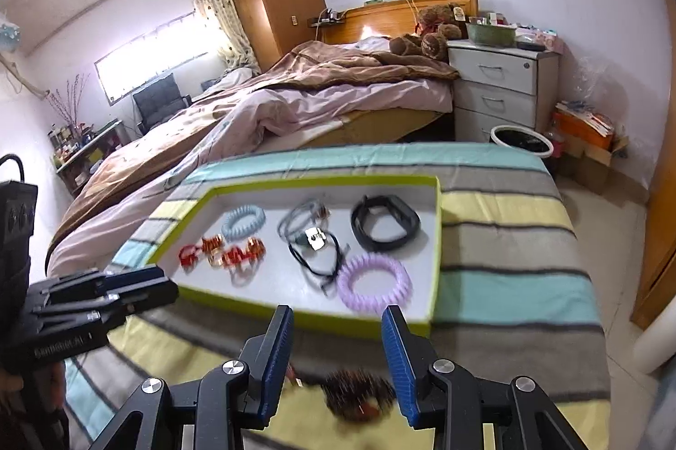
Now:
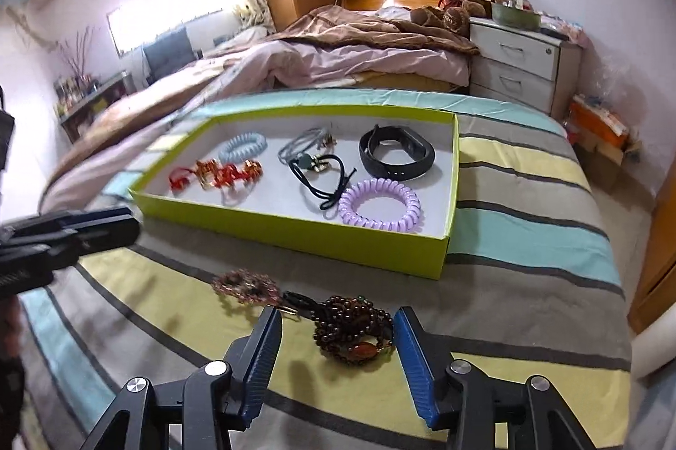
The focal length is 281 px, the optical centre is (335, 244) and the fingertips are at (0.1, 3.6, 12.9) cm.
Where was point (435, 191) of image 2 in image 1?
[421, 260]
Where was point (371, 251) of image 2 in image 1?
[366, 331]
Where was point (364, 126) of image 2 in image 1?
[354, 196]
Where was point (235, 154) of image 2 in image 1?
[238, 231]
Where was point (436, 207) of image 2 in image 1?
[423, 278]
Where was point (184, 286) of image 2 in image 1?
[209, 362]
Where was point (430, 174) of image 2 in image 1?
[417, 241]
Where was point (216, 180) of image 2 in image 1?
[223, 261]
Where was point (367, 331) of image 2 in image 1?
[368, 395]
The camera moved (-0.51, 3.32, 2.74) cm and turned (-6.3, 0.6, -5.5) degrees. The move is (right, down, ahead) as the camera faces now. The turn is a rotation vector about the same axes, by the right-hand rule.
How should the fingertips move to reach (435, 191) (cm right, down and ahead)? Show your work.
In image 1: (421, 260)
Lens distortion: too large to triangulate
Depth ≈ 19.2 cm
Right of the camera ≈ 7.2 cm
Down from the camera ≈ -3.8 cm
Offset = (right, down, depth) - fingertips = (7.2, -3.8, 19.2) - (0.1, 3.6, 12.9) = (7.1, -7.4, 6.3) cm
Would closing now pinch that exact spot? no
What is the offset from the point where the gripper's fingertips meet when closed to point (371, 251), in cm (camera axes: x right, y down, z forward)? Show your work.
In image 1: (366, 331)
Lens distortion: too large to triangulate
Depth ≈ 14.7 cm
Right of the camera = (x - centre x) × depth / focal length = (371 - 335) × 14.7 / 281 = 1.9 cm
Down from the camera = (y - centre y) × depth / focal length = (251 - 244) × 14.7 / 281 = 0.4 cm
Offset = (right, down, depth) - fingertips = (1.9, 0.4, 14.7) - (0.1, 3.6, 12.9) = (1.8, -3.2, 1.8) cm
Would closing now pinch that exact spot? no
